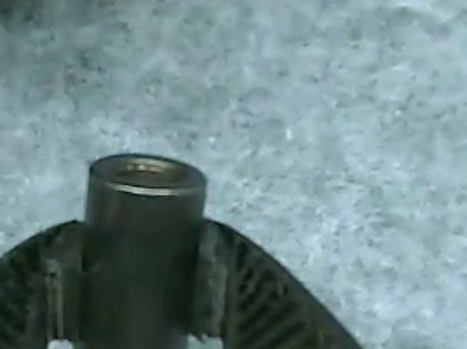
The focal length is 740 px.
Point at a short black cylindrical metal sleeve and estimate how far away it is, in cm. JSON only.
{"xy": [146, 200], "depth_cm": 10.8}
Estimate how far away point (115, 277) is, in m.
0.11
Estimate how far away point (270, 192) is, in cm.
15.4
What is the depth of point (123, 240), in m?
0.11
